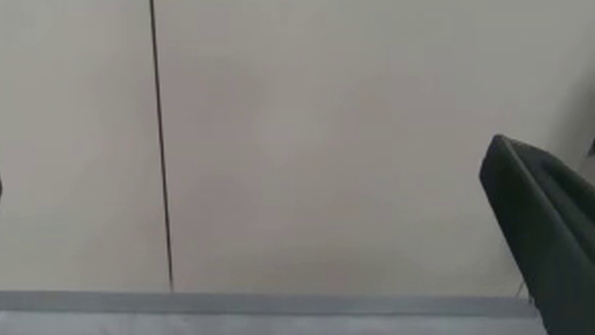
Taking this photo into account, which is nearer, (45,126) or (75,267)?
(45,126)

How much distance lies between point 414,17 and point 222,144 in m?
0.205

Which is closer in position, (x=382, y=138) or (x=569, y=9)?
(x=569, y=9)

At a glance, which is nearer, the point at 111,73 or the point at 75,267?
the point at 111,73

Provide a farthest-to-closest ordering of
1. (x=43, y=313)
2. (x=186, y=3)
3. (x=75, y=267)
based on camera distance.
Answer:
(x=43, y=313) > (x=75, y=267) > (x=186, y=3)

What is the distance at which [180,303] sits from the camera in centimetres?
87.7

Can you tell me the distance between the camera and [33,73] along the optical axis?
55.0cm

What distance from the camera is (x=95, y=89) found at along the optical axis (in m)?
0.569

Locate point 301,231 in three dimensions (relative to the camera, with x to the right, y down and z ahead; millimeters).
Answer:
(2, 69, 720)

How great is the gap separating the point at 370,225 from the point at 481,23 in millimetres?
247

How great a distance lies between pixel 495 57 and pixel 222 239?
32.7 centimetres

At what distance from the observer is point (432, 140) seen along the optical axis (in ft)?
2.121

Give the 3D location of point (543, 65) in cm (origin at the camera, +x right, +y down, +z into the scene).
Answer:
(20.7, -8.7, 60.2)

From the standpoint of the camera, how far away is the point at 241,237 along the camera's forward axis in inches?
28.22

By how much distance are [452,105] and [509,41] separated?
0.074 metres

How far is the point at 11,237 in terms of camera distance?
68.0 cm

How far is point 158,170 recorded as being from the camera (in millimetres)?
641

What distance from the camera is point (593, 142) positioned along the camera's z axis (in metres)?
0.673

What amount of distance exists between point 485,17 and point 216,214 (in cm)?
31.8

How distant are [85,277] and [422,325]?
0.454m

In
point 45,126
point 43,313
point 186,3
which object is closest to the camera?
point 186,3

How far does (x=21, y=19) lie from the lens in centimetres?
51.4

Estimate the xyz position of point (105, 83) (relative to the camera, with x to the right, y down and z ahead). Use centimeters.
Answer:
(-17.0, -7.4, 56.5)
